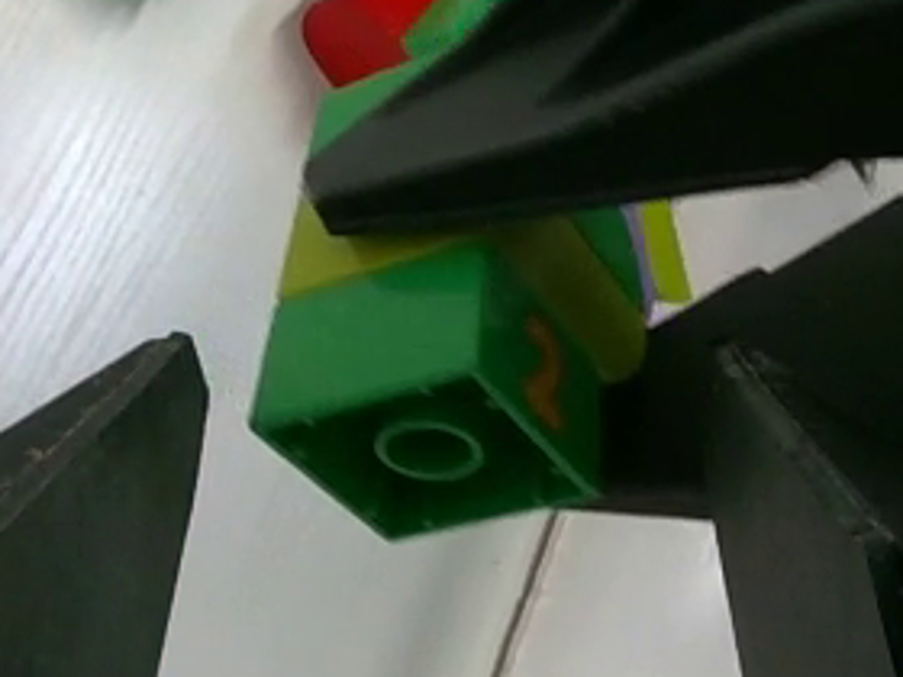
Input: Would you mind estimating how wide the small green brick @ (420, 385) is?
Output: Approximately 4 cm
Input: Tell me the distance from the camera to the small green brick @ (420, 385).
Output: Approximately 14 cm
